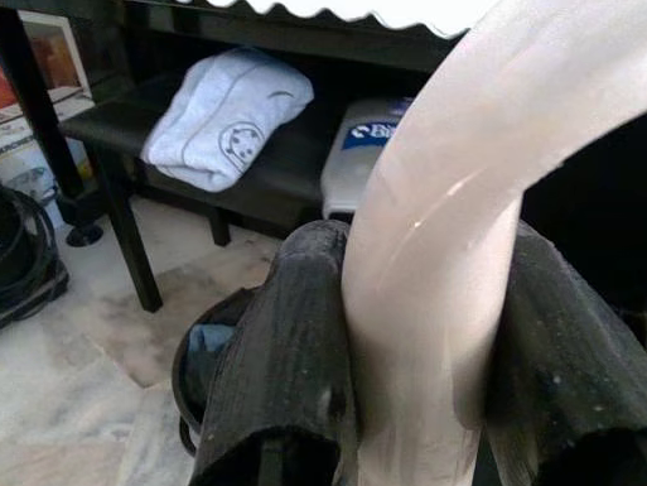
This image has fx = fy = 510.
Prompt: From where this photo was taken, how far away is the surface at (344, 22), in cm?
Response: 59.0 centimeters

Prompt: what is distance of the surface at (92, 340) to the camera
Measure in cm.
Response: 107.8 centimeters

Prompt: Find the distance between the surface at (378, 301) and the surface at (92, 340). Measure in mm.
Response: 1144 millimeters

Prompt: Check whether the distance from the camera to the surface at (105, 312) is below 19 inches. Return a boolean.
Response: false

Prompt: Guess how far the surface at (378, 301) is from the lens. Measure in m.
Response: 0.060 meters

